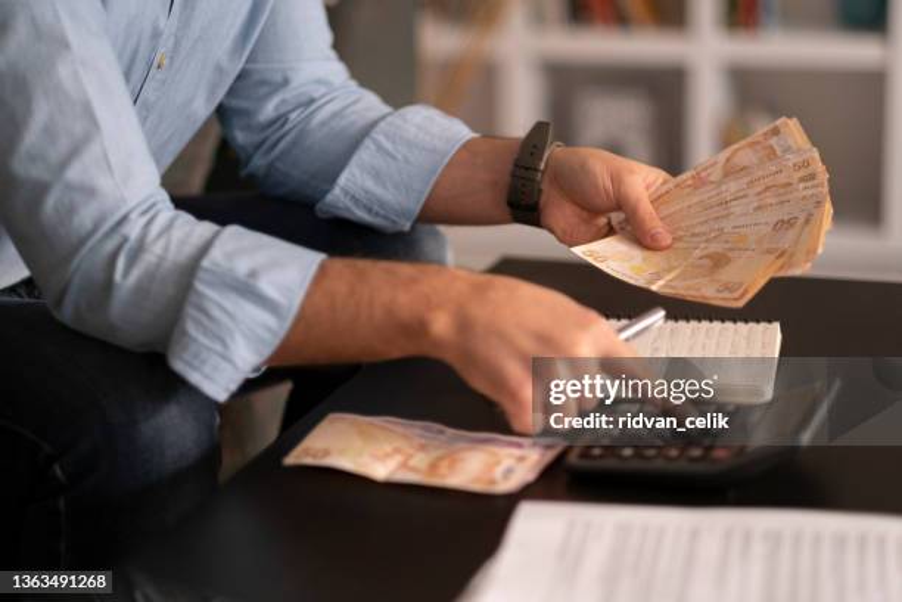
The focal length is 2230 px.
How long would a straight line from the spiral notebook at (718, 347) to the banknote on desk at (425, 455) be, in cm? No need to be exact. Approximately 23 cm.
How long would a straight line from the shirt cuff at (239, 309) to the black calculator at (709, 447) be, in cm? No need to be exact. Approximately 27 cm.
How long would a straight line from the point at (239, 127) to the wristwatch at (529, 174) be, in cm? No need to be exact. Approximately 26 cm.
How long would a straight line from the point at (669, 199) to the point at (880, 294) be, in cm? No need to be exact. Approximately 17 cm.
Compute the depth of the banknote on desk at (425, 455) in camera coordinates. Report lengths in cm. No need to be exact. Approximately 125 cm.
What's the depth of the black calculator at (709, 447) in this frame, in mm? Approximately 1211 mm.
